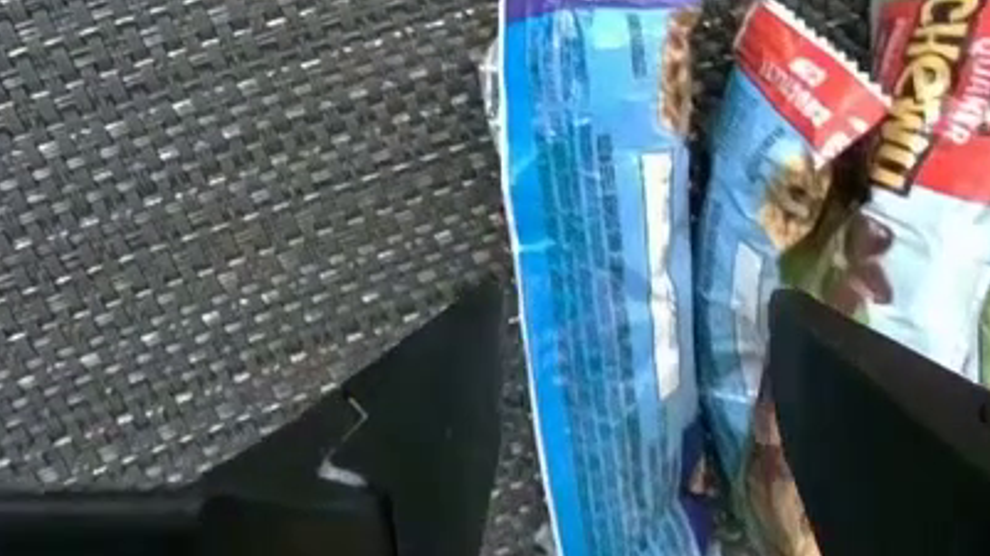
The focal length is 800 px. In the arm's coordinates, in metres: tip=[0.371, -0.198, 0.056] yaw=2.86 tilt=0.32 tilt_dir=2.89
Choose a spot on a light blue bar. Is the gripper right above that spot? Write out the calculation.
Light blue bar: at (596, 324)
Spot straight below the gripper: (590, 265)
Offset right in the image: about 0.001 m
Offset up in the image: about -0.010 m
Image right, in the arm's axes = (cos(yaw), sin(yaw)) = (cos(2.86), sin(2.86)) = (-0.961, 0.278)
Image up, in the arm's axes = (-sin(yaw), cos(yaw)) = (-0.278, -0.961)
Move = offset right * image right + offset up * image up = 0.001 * (-0.961, 0.278) + (-0.010) * (-0.278, -0.961) = (0.002, 0.010) m
New position = tip + move = (0.371, -0.198) + (0.002, 0.010) = (0.373, -0.188) m
Distance to move = sqrt(0.002^2 + 0.010^2) = 0.010 m
Lined up (within 0.02 m)? 0.010 < 0.02, so yes
